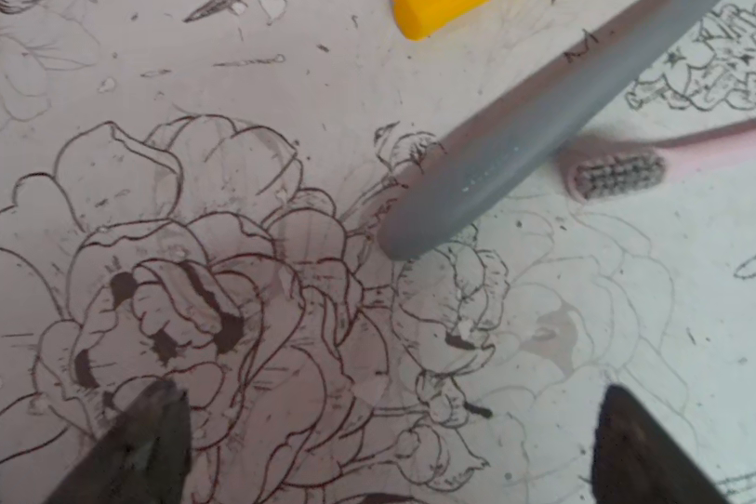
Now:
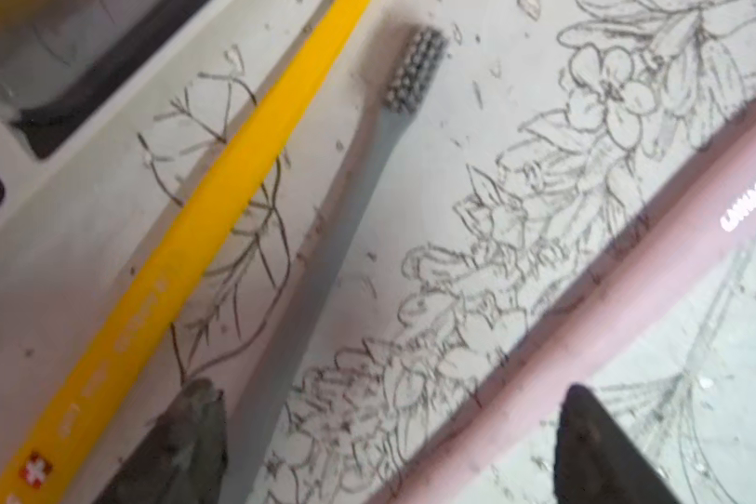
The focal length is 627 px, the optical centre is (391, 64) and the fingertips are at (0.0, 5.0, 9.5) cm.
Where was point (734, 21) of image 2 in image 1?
out of view
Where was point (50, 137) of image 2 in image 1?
out of view
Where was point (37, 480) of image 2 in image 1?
out of view
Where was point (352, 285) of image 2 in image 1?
out of view
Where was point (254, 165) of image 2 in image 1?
out of view
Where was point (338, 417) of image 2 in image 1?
[741, 48]
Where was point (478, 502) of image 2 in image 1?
out of view
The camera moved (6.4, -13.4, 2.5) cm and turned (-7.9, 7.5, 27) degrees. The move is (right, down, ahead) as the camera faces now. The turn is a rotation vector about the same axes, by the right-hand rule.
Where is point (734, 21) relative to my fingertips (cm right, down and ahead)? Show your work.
Same point in image 1: out of view, so can't triangulate
Depth ≈ 14.8 cm
Right of the camera = (x - centre x) · depth / focal length = (734 - 391) · 14.8 / 627 = 8.1 cm
Down from the camera = (y - centre y) · depth / focal length = (21 - 64) · 14.8 / 627 = -1.0 cm
Offset = (right, down, depth) - fingertips = (8.1, -1.0, 14.8) - (0.0, 5.0, 9.5) = (8.1, -6.0, 5.3) cm
Between the fingers? no
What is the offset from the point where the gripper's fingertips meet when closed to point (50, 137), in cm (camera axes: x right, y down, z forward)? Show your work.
Same point in image 1: out of view, so can't triangulate
Depth ≈ 13.0 cm
Right of the camera = (x - centre x) · depth / focal length = (50 - 391) · 13.0 / 627 = -7.1 cm
Down from the camera = (y - centre y) · depth / focal length = (137 - 64) · 13.0 / 627 = 1.5 cm
Offset = (right, down, depth) - fingertips = (-7.1, 1.5, 13.0) - (0.0, 5.0, 9.5) = (-7.1, -3.5, 3.5) cm
Between the fingers? no
